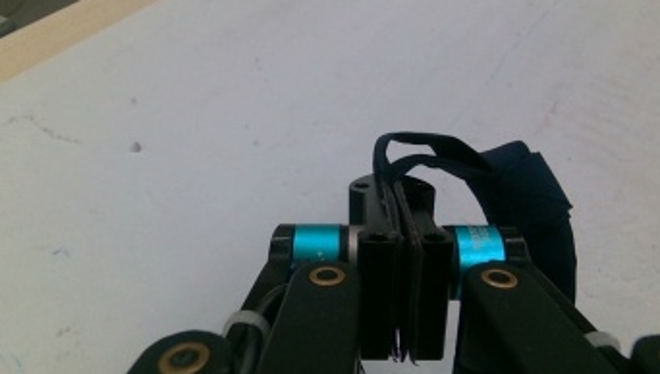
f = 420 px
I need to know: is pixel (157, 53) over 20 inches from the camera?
No
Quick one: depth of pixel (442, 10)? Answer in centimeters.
27.7
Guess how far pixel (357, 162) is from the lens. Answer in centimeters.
20.7
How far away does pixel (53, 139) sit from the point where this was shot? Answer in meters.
0.214
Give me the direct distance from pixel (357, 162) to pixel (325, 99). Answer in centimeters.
4.6
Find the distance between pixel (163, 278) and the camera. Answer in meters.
0.174
